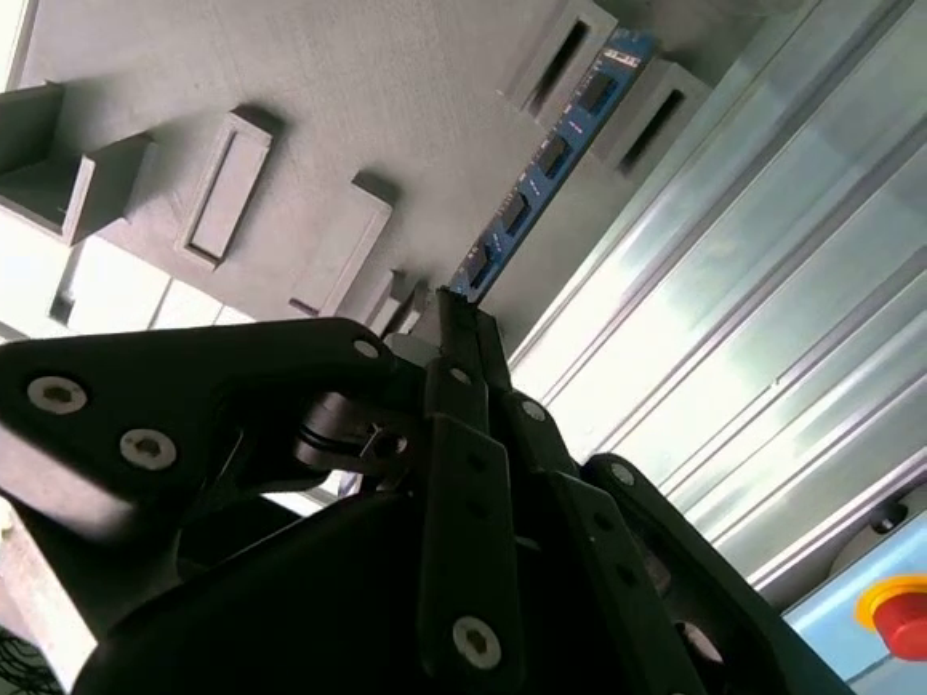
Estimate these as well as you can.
required jaw opening for the block at 242,144 ... 1.8 centimeters
